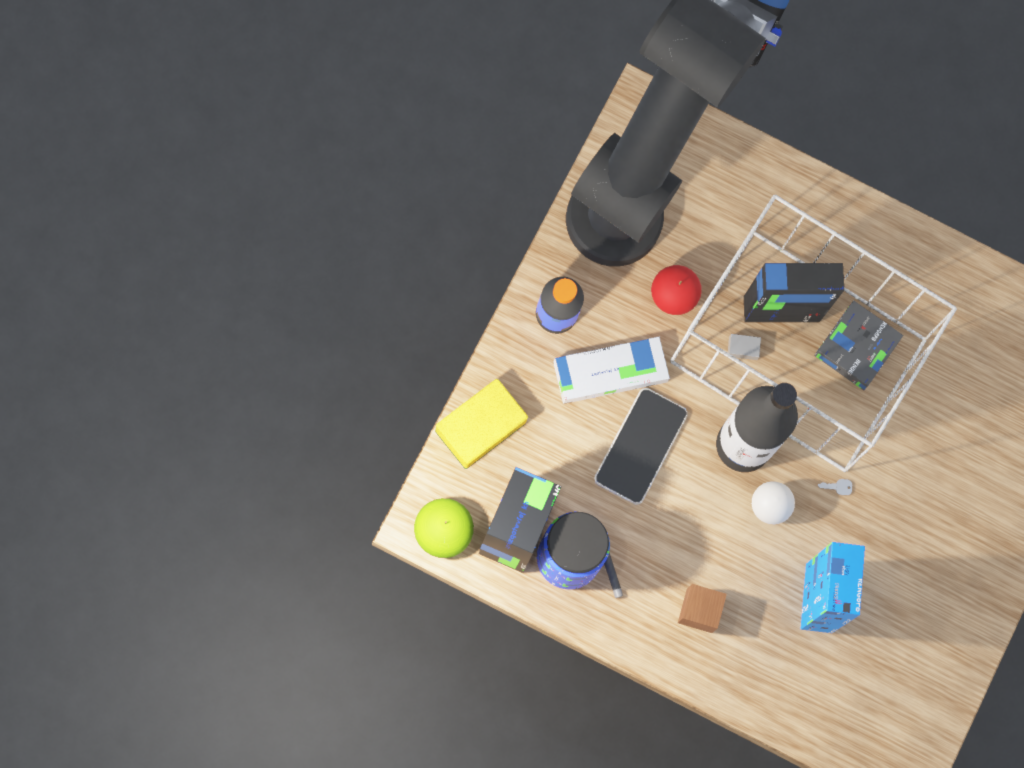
Say the depth of the point at (659, 449).

340 cm.

Say the depth of the box at (611, 370).

340 cm.

Say the depth of the sponge at (481, 423).

336 cm.

Say the depth of the block at (744, 346).

343 cm.

Say the depth of the point at (125, 200).

414 cm.

Say the depth of the point at (661, 42).

302 cm.

Depth comparison between the point at (835, 300) and the point at (564, 159): which is farther?

The point at (564, 159).

